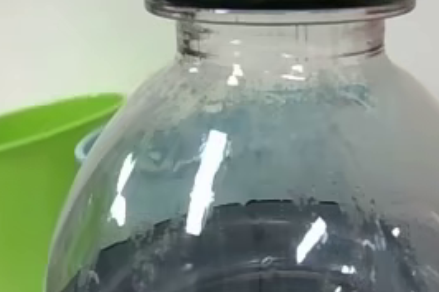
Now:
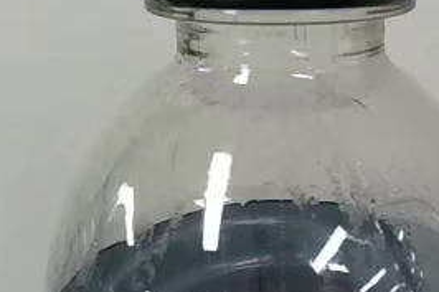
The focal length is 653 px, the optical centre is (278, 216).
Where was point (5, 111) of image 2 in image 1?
out of view
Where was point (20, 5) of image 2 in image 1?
out of view
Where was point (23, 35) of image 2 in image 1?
out of view
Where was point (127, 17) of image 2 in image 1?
out of view
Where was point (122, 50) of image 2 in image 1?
out of view
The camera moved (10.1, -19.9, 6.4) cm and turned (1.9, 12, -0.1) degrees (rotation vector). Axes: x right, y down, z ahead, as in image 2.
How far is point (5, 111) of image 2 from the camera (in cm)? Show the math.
Match in image 1: out of view, so can't triangulate
Depth ≈ 27.4 cm
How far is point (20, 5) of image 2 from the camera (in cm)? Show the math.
Match in image 1: out of view, so can't triangulate
Depth ≈ 24.9 cm
